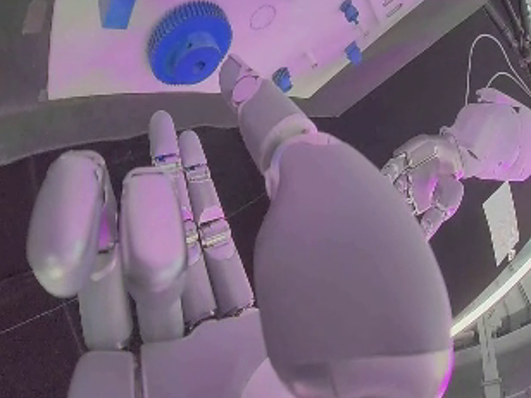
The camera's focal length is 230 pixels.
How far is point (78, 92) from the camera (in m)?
0.129
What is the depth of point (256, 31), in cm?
18.7
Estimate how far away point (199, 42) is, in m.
0.135
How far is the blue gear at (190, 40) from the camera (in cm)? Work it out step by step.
True size: about 4.7 cm
Edges: (190, 2), (190, 83)
Size in the image = 83 - 2 = 81 px
Depth = focal length * true size / size in the image = 230 * 4.7 / 81 = 13.3 cm
